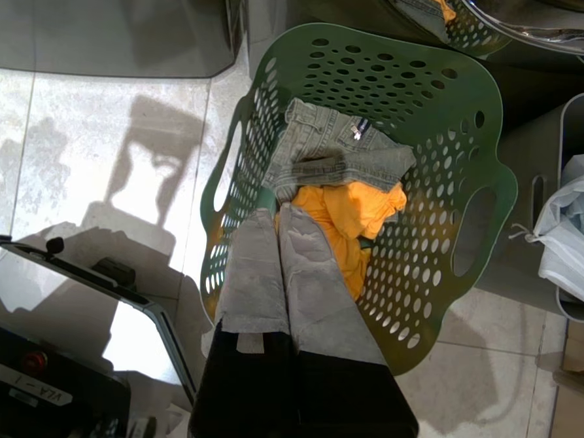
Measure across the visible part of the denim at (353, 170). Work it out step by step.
Real span: about 19.6 cm
Opposite edges: (277, 147), (396, 183)
Apparent span = sqrt((396 - 277)^2 + (183 - 147)^2) = 124 px
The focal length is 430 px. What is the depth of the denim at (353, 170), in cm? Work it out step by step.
Depth = focal length * real span / apparent span = 430 * 19.6 / 124 = 68.0 cm
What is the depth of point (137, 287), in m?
0.806
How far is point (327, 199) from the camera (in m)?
0.674
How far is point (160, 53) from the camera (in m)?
0.683
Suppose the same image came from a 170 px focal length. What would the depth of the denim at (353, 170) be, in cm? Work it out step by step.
Depth = focal length * real span / apparent span = 170 * 19.6 / 124 = 26.9 cm
